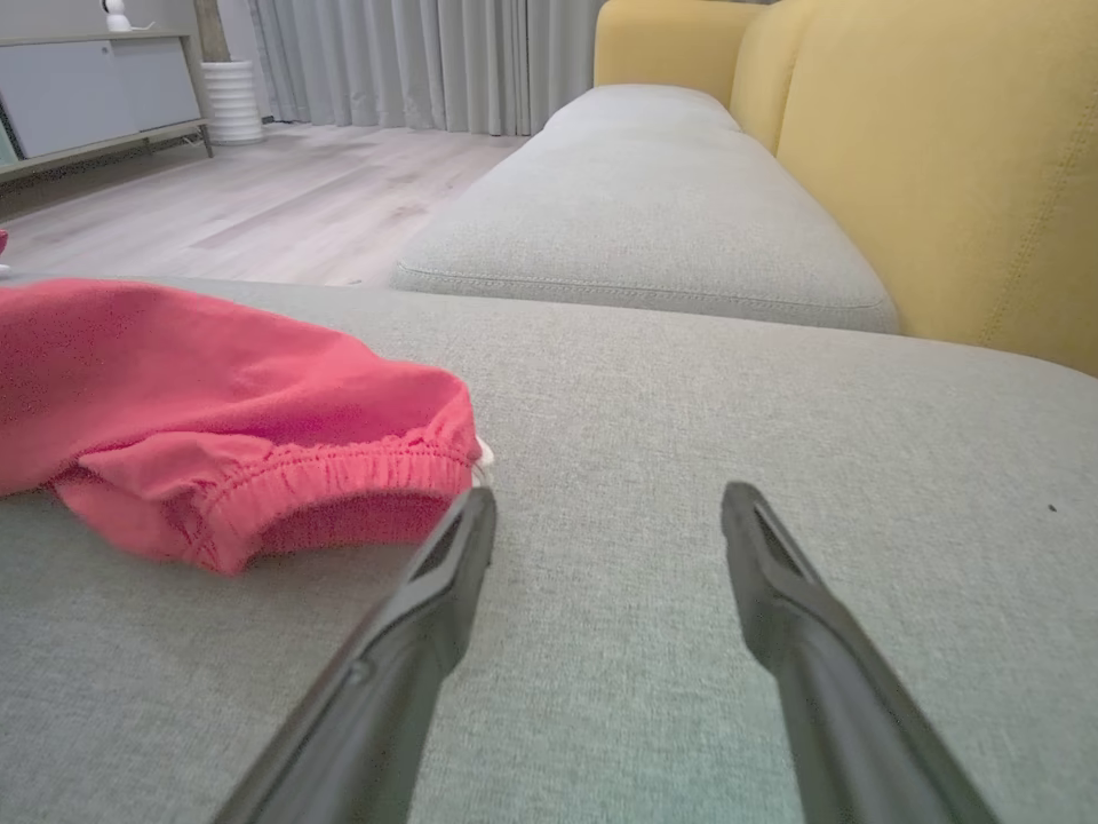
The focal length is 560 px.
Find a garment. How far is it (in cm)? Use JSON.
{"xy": [352, 453], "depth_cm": 16.5}
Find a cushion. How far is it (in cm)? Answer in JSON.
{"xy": [1080, 585], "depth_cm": 21.3}
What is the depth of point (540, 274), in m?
0.565
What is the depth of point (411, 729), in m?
0.070
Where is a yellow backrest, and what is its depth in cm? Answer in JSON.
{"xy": [1059, 152], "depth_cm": 44.2}
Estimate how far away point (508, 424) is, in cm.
26.4
